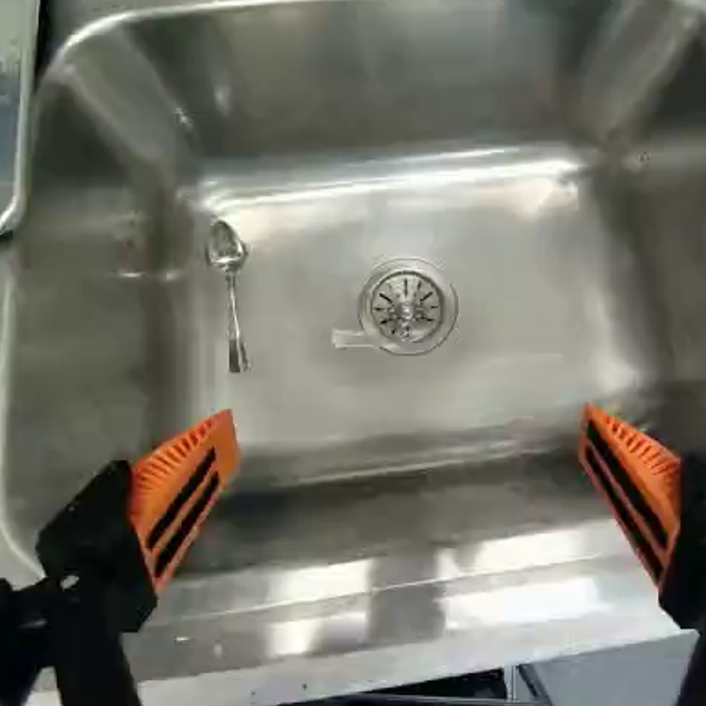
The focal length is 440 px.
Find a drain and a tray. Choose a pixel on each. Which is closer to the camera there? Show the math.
Drain: pixel (406, 308), depth ≈ 50.2 cm
Tray: pixel (4, 160), depth ≈ 29.5 cm
Compare the depths: 29.5 < 50.2
Answer: tray
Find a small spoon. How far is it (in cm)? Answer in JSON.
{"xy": [235, 288], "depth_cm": 49.7}
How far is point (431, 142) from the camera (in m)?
0.512
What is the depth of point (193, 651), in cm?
23.3
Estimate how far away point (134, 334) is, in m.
0.390
